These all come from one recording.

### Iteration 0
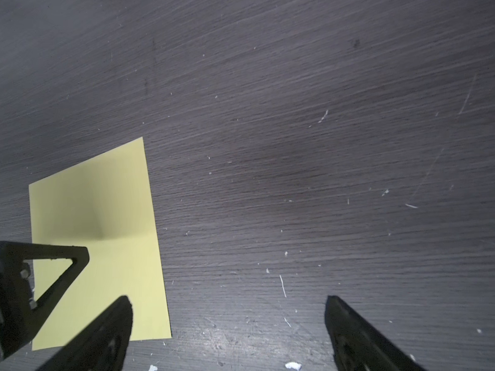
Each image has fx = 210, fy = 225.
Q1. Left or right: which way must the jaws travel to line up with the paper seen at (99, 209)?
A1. Left.

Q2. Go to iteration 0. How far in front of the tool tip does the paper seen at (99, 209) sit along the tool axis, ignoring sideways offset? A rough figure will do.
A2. Approx. 15cm.


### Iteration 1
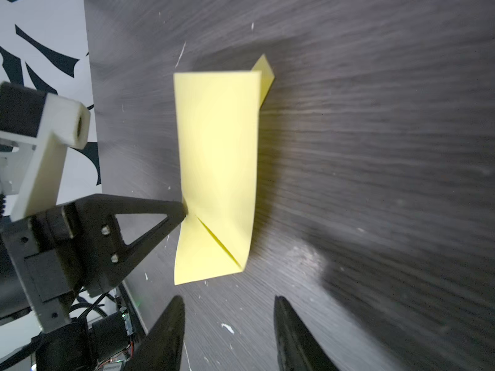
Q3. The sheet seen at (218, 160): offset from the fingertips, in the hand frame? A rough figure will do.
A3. 1cm to the left, 4cm up and 7cm forward in the hand's frame.

